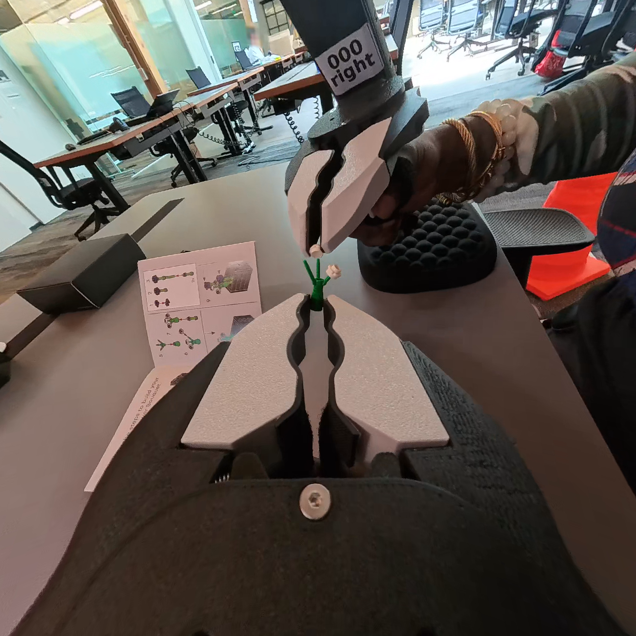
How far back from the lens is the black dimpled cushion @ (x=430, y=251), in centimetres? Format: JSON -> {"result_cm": 25.0}
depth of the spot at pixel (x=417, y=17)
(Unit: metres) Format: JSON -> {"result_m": 4.656}
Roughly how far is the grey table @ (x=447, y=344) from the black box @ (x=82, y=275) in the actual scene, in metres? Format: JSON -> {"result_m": 0.434}
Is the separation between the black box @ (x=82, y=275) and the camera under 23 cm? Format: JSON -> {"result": false}
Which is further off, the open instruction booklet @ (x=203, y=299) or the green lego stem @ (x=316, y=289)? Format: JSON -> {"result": "open instruction booklet"}
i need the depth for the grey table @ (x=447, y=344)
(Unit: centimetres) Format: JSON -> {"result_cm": 20.0}
